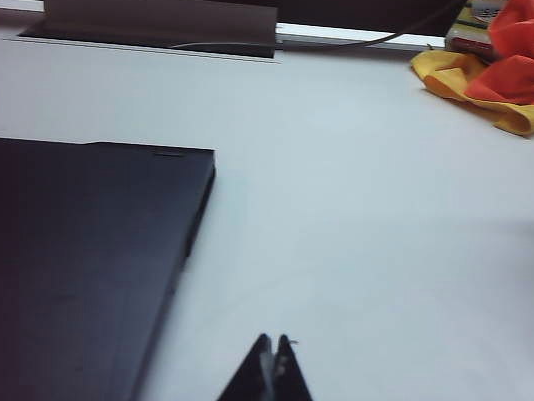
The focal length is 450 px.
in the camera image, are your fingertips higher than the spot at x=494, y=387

yes

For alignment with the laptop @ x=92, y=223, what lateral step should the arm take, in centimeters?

left 13.9 centimeters

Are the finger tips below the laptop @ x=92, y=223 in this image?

yes

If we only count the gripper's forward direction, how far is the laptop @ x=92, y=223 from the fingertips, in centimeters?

16.8 centimeters

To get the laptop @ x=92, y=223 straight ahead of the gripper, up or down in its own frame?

down

